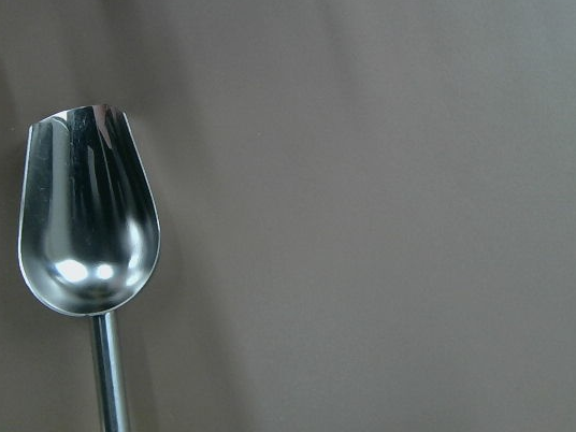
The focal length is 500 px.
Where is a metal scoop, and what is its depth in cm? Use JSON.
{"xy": [88, 233], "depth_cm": 34.9}
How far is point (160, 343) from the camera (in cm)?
37.8
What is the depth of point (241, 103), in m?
0.371
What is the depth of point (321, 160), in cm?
37.1
